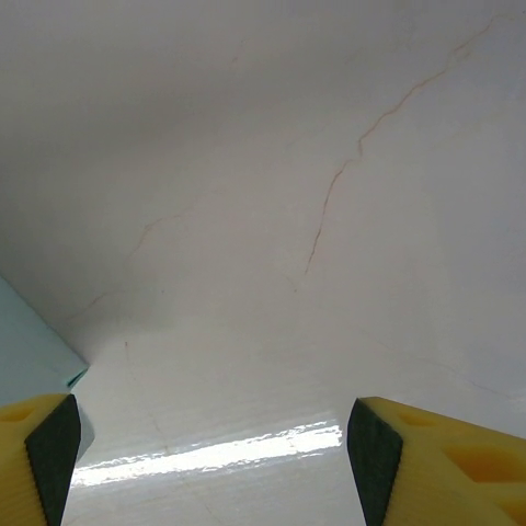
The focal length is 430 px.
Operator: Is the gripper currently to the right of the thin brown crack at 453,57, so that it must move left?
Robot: no
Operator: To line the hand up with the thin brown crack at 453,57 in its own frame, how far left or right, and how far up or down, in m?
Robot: Move 0.141 m to the right and 0.068 m up.
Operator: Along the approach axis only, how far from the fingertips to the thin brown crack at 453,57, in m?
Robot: I'd say 0.212 m.
